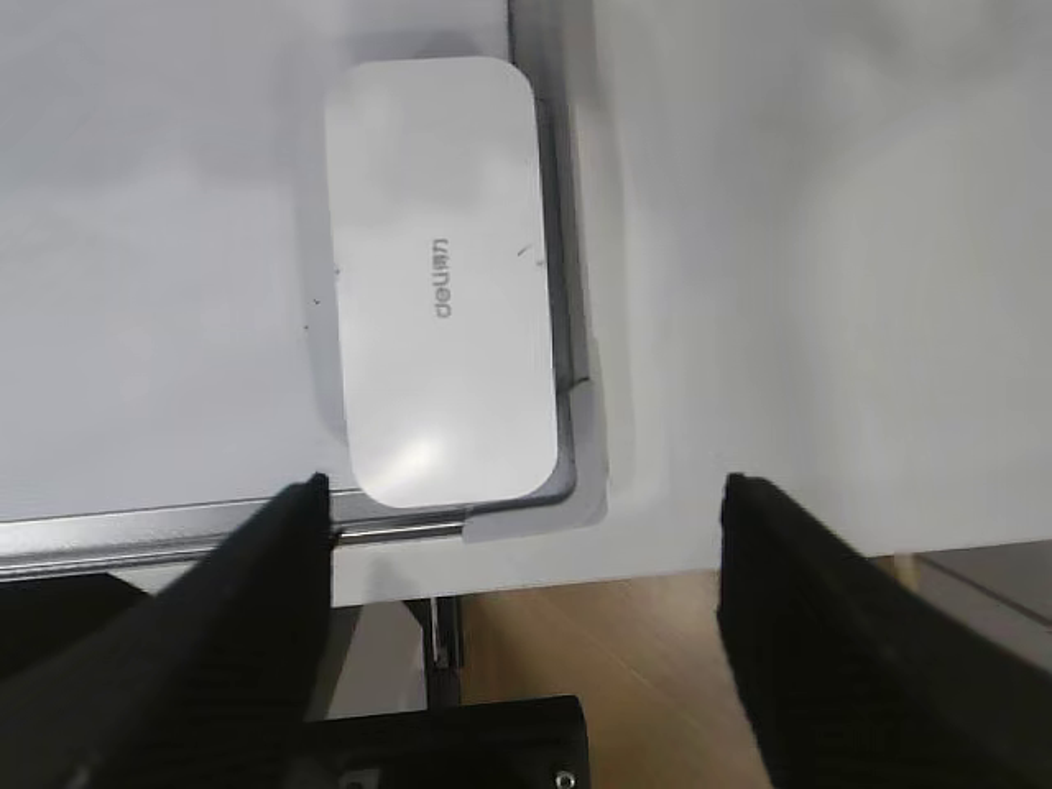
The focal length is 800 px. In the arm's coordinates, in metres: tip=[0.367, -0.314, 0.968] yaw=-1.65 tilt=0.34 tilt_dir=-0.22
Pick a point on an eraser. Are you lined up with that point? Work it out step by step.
Eraser: pixel (438, 281)
Where the gripper would land: (495, 416)
Offset right in the picture ≈ -0.016 m
Offset up in the picture ≈ 0.040 m
Picture right, in the arm's axes = (cos(yaw), sin(yaw)) = (cos(-1.65), sin(-1.65)) = (-0.079, -0.997)
Picture up, in the arm's axes = (-sin(yaw), cos(yaw)) = (0.997, -0.079)
Move = offset right × picture right + offset up × picture up = -0.016 × (-0.079, -0.997) + 0.040 × (0.997, -0.079) = (0.041, 0.013) m
Goal = tip + move = (0.367, -0.314) + (0.041, 0.013) = (0.408, -0.301) m
Distance to move = √(0.041² + 0.013²) = 0.043 m
Lined up (within 0.02 m)? 0.043 ≥ 0.02, so no
